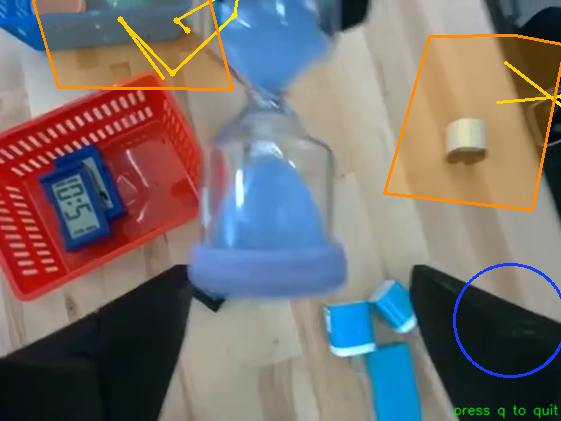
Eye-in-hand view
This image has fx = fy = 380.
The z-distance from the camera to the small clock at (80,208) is 27.7 centimeters.
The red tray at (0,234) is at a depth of 24.6 centimeters.
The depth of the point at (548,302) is 35.1 centimeters.
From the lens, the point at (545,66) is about 40.7 centimeters away.
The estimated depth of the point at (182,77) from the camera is 33.5 centimeters.
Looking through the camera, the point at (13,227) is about 26.1 centimeters away.
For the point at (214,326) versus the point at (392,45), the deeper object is the point at (392,45).
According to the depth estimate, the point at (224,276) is 8.5 centimeters from the camera.
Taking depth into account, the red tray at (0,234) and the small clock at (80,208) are 5.2 centimeters apart.
